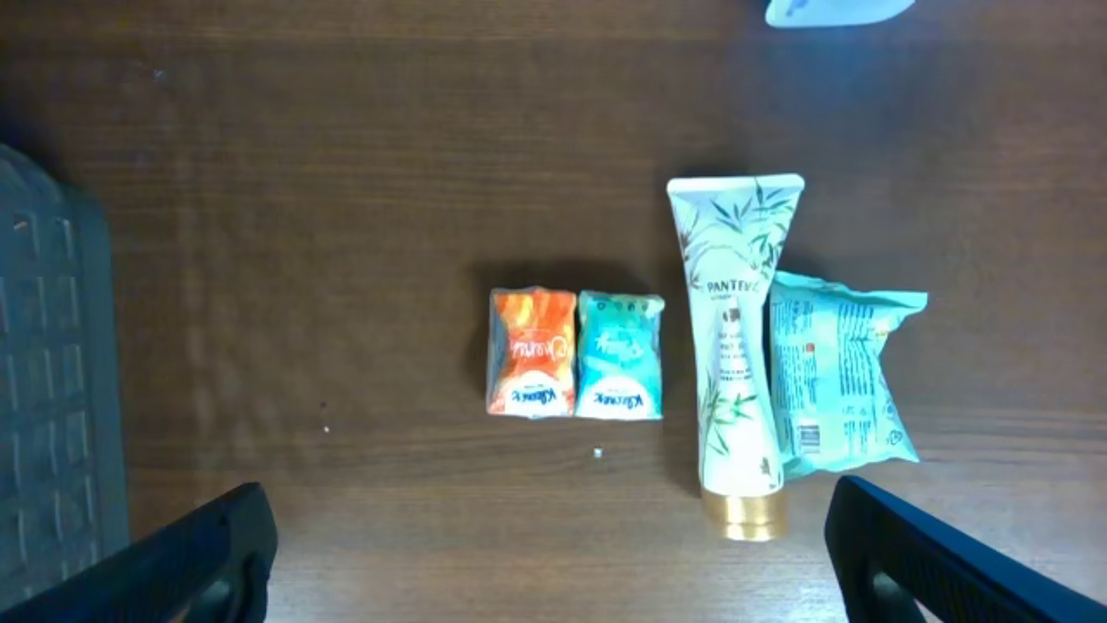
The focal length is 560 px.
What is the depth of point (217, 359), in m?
0.35
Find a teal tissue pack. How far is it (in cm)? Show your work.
Location: (621, 353)
Edge pixels: (618, 420), (621, 295)
Size in the image = √((621 - 618)² + (420 - 295)²) = 125 px
Real size ≈ 7.3 cm
Depth = focal length · real size / size in the image = 560 · 7.3 / 125 = 32.7 cm
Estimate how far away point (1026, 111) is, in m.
0.36
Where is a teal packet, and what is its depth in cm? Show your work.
Location: (834, 376)
Edge pixels: (837, 470), (848, 287)
Size in the image = √((848 - 837)² + (470 - 287)²) = 183 px
Real size ≈ 11.1 cm
Depth = focal length · real size / size in the image = 560 · 11.1 / 183 = 34.0 cm
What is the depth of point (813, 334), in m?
0.33
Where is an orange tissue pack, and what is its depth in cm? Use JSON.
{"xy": [533, 352], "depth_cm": 32.7}
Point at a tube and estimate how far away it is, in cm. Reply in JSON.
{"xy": [739, 352], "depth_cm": 31.0}
